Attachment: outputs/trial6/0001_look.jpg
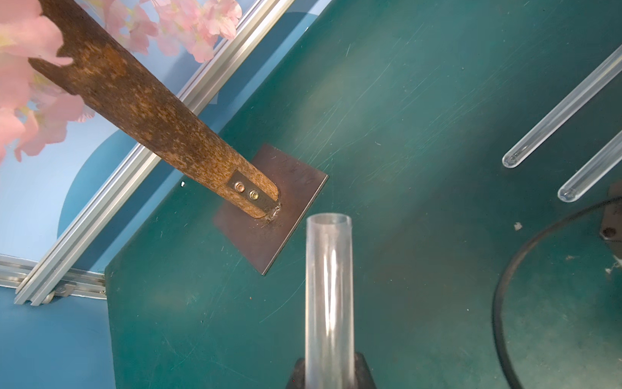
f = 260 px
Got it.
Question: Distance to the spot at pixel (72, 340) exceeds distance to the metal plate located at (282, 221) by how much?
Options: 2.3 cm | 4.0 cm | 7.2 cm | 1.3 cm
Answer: 7.2 cm

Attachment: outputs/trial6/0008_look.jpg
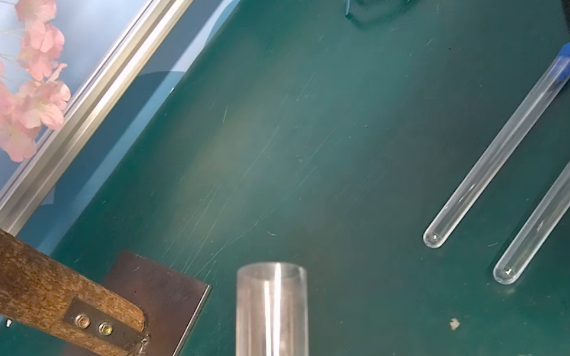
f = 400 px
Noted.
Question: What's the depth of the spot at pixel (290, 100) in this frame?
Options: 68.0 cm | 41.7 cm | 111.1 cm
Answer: 41.7 cm

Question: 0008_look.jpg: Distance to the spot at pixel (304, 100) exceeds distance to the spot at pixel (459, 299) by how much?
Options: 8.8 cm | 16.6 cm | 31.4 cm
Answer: 16.6 cm

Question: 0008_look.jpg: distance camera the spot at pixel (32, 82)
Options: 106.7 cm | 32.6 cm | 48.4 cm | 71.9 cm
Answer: 32.6 cm

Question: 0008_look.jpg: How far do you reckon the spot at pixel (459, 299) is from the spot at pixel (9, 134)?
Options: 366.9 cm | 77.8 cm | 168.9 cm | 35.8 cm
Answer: 35.8 cm

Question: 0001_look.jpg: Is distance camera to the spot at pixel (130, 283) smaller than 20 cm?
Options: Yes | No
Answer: No

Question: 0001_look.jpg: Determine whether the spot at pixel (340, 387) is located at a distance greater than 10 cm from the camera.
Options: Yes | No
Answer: No

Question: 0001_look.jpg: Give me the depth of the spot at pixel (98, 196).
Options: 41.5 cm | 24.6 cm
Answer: 41.5 cm

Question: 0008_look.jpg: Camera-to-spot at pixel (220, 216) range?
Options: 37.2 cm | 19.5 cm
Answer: 37.2 cm

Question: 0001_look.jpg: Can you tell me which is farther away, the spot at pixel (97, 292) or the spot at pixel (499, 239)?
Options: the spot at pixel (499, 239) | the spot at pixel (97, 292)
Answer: the spot at pixel (97, 292)

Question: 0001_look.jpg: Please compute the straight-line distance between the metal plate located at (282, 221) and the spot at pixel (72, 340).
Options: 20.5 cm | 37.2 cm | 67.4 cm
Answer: 37.2 cm

